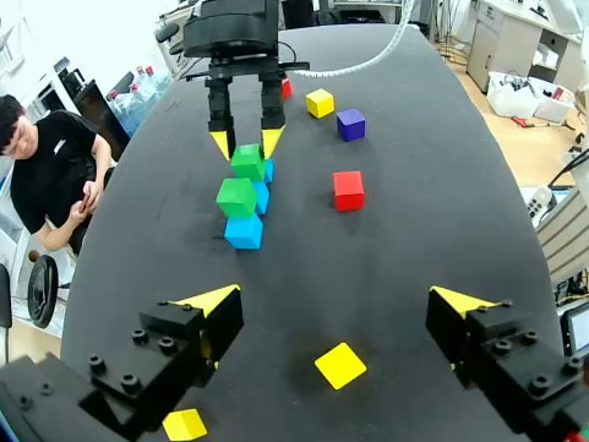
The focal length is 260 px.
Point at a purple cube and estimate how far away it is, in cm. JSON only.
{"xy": [350, 120], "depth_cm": 33.2}
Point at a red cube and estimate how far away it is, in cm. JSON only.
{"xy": [348, 184], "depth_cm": 27.3}
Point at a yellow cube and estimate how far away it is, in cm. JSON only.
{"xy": [339, 365], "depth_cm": 17.2}
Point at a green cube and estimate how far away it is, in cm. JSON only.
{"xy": [236, 197], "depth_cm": 23.6}
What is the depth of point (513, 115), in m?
1.544
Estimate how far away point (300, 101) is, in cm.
41.9
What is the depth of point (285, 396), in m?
0.179
